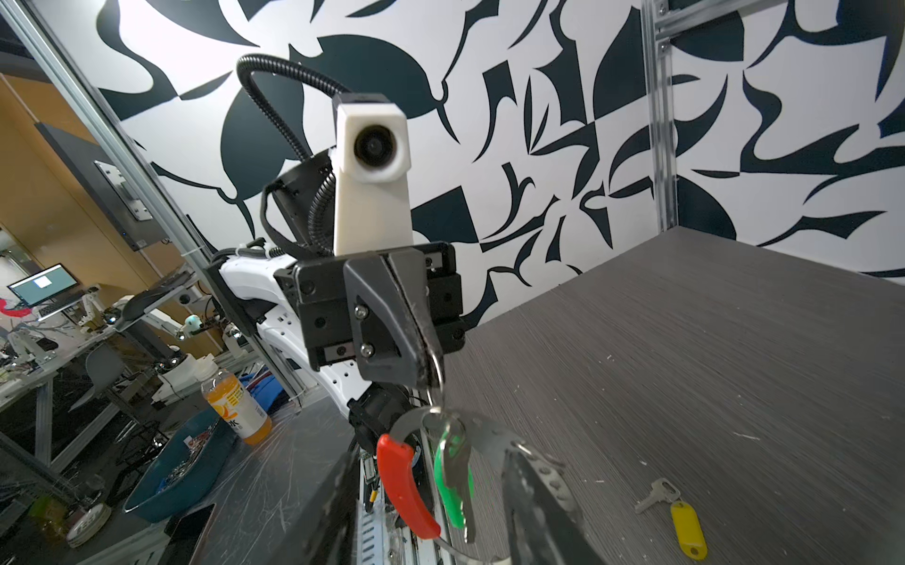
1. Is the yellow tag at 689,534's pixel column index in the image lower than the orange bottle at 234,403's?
no
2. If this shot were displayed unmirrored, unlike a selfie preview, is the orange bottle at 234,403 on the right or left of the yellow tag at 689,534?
left
